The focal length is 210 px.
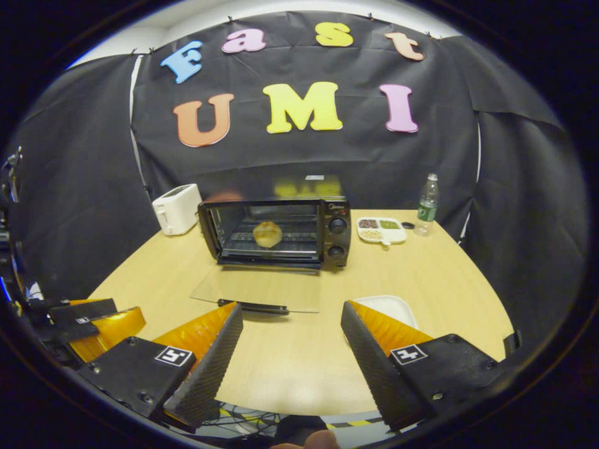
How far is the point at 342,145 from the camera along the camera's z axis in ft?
2.768

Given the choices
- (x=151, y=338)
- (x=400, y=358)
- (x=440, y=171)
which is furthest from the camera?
(x=440, y=171)

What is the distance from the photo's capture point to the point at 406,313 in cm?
31.7

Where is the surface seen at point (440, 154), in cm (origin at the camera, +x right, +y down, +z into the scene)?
(71.8, -40.4, 75.7)

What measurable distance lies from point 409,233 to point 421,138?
0.588m

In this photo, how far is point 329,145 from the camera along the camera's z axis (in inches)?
33.46

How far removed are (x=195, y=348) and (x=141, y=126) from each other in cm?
116.4

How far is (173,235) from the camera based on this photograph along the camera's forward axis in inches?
27.13

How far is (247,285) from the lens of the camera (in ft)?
1.417

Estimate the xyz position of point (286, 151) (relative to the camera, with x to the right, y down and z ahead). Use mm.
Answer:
(-56, -384, 874)

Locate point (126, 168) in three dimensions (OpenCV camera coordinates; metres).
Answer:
(-0.852, -0.329, 0.673)

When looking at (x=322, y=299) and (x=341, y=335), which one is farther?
(x=322, y=299)

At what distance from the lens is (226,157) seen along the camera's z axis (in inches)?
34.45

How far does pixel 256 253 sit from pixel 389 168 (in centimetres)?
75.1

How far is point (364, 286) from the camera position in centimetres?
41.1

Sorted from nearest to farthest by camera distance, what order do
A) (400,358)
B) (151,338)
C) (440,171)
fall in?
(400,358)
(151,338)
(440,171)

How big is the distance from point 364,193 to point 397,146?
317 mm

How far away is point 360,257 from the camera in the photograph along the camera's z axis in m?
0.507

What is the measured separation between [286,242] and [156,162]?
0.839 metres

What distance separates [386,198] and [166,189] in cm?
109.6

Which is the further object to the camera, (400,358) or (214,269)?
(214,269)

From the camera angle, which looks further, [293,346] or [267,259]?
[267,259]

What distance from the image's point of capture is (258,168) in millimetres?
902
